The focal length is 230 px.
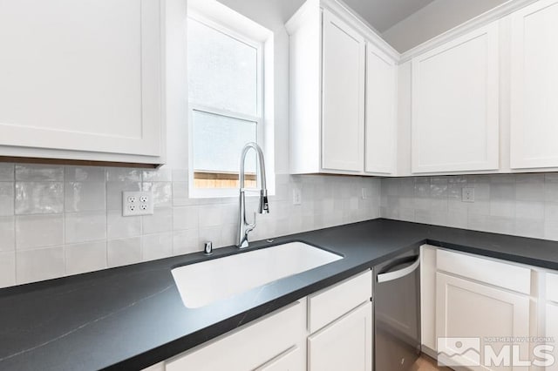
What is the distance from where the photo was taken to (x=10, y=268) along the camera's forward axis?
775mm

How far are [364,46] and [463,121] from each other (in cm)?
85

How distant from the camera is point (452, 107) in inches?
63.0

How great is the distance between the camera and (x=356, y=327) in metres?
1.02

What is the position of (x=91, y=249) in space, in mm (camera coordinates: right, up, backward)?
(-754, -257, -908)

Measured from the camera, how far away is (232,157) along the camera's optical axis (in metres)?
1.44

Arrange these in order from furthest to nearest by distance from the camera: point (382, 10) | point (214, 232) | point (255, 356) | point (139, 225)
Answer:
point (382, 10), point (214, 232), point (139, 225), point (255, 356)

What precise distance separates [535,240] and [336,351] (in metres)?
1.52

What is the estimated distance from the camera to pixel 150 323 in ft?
1.91

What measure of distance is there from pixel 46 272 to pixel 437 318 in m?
2.04

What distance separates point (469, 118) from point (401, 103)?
51cm

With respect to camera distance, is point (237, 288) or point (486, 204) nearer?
point (237, 288)

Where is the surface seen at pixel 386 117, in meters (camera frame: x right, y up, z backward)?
(0.86, 0.55, -1.81)

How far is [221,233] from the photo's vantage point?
1257mm

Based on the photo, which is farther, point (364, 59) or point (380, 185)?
point (380, 185)

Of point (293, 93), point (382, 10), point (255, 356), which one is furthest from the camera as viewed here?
point (382, 10)

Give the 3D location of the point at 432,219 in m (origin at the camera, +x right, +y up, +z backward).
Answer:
(1.34, -0.29, -1.97)

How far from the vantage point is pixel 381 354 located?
45.3 inches

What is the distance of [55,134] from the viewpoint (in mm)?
619

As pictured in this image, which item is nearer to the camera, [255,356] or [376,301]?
[255,356]

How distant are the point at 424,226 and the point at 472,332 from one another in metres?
0.78

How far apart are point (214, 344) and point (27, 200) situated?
0.83 meters

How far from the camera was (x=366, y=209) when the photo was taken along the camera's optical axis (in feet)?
7.27
